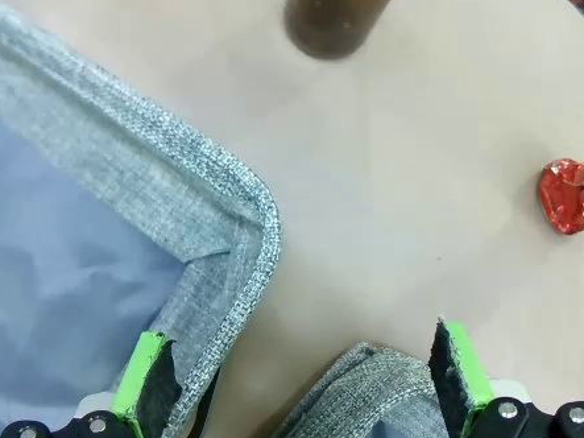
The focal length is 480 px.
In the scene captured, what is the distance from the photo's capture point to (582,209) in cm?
25.8

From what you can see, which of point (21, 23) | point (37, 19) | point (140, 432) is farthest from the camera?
point (37, 19)

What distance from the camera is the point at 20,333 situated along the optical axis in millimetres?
228

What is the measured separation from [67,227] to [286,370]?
142 mm

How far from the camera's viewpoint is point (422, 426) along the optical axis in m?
0.249

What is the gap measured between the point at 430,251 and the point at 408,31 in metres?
0.143

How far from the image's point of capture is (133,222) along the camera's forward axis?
244 mm

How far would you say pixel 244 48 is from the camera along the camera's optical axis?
0.273 meters

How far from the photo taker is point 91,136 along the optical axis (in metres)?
0.233

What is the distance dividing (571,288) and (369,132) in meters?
0.177

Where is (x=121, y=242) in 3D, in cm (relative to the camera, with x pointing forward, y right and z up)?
(24.2, -9.0, -1.2)

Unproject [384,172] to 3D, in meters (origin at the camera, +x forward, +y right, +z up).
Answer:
(0.277, 0.054, 0.027)

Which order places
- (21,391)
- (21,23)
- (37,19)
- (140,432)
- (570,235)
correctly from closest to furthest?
(140,432), (21,23), (21,391), (37,19), (570,235)

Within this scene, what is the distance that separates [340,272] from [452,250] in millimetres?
72

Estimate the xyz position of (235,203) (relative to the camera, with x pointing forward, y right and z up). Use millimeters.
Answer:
(177, -21, 6)

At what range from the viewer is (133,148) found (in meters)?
0.232

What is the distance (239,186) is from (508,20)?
26.1 centimetres

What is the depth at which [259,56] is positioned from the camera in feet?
0.899

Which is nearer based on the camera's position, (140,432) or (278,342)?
(140,432)

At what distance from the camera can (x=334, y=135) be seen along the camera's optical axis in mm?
275

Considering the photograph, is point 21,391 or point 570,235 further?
point 570,235

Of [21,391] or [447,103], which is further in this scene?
[447,103]

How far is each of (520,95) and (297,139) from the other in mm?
163
